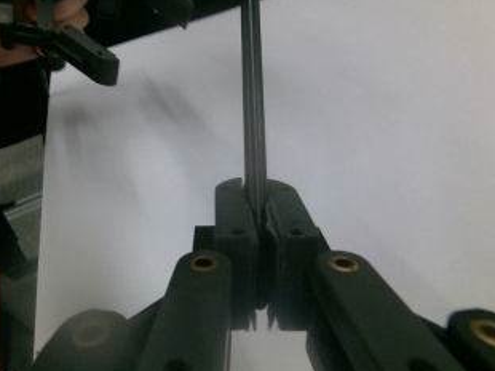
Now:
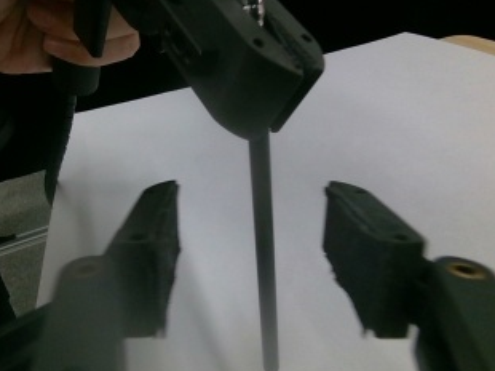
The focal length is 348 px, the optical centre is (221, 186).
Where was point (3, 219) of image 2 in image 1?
[1, 188]
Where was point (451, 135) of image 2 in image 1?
[401, 51]
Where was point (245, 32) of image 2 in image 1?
moved
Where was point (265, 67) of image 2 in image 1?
moved
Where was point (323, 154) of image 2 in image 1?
[287, 77]
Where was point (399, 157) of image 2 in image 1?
[354, 74]
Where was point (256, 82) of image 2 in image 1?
moved
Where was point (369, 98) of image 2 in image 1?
[332, 26]
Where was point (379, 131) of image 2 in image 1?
[338, 54]
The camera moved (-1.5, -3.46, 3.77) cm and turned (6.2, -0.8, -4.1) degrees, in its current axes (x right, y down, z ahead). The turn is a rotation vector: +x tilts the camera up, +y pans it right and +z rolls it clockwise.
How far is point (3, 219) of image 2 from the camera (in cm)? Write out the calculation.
In image 1: (1, 188)
Lens distortion: small
With the camera's turn undone = (1, 188) rotated by (-6.2, 0.8, 4.1) degrees = (6, 210)
Parallax in y = 210 - 219 = -9 px, too small to triangulate
Depth by eye ≈ 132.1 cm
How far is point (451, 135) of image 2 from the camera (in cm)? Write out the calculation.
In image 1: (401, 51)
Lens distortion: small
With the camera's turn undone = (401, 51) rotated by (-6.2, 0.8, 4.1) degrees = (409, 105)
Parallax in x = 409 - 451 = -42 px
Pixels from centre = 409 - 221 = 188 px
Depth = (focal length · move right - pixels from centre · move ahead) / parallax = (348 · (-1.5) - 188 · 3.77) / (-42) = (-522 - 708.76) / (-42) = -1230.76 / (-42) = 29.3 cm
